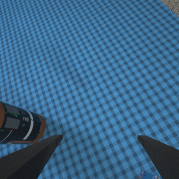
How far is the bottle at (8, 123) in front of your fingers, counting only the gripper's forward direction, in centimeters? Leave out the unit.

4.5

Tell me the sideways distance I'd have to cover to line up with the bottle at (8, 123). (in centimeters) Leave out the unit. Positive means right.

-12.8

